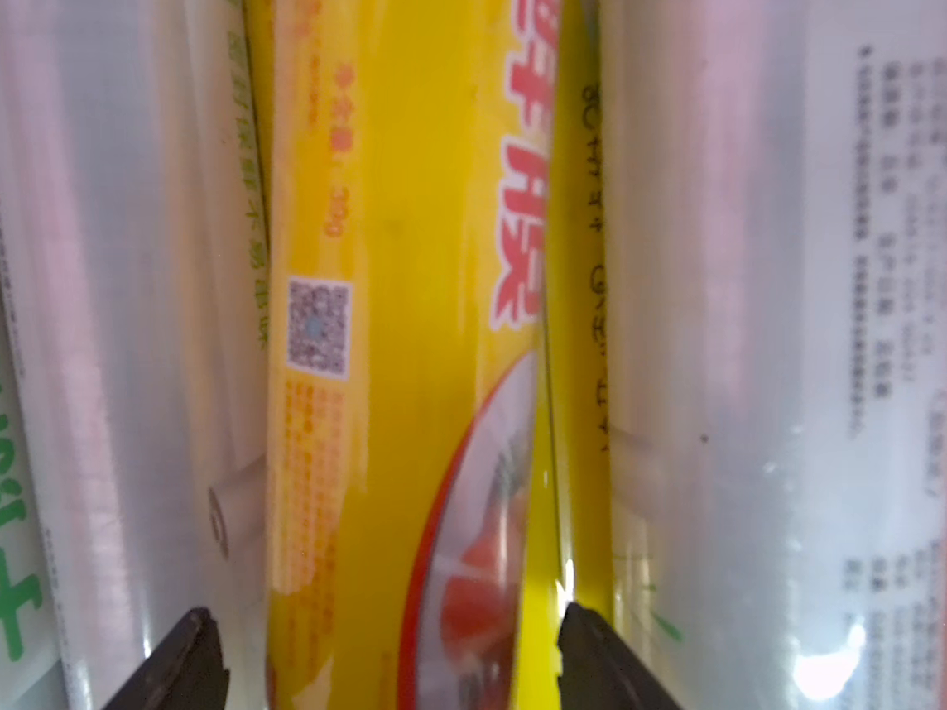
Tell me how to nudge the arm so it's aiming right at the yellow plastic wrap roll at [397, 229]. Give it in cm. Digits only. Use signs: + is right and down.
0.0, -6.5

